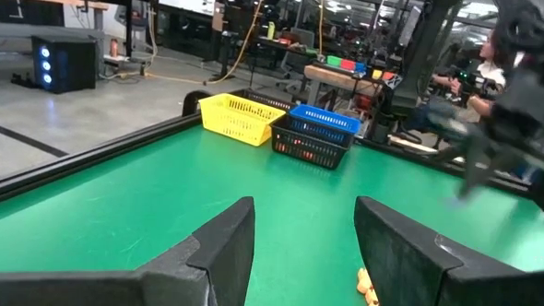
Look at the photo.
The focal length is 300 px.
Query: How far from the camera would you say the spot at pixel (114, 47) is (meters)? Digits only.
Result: 3.68
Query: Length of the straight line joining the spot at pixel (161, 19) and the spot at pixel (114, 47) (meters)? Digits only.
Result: 1.48
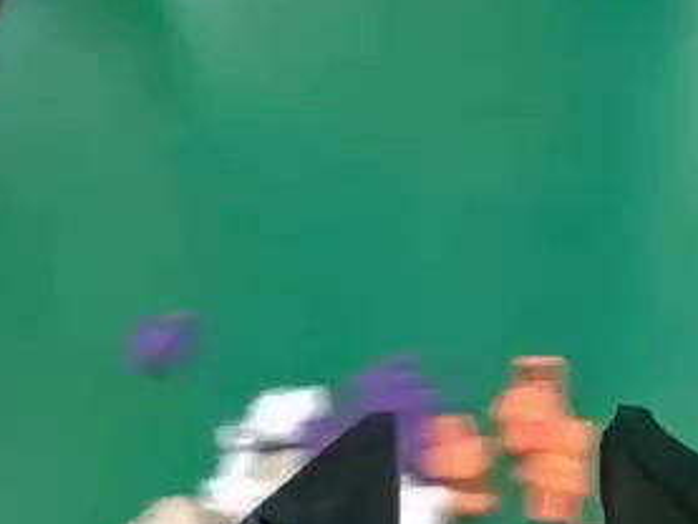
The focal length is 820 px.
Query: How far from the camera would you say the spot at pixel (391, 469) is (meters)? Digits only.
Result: 0.09
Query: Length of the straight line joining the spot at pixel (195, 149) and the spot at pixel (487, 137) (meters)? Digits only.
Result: 0.13
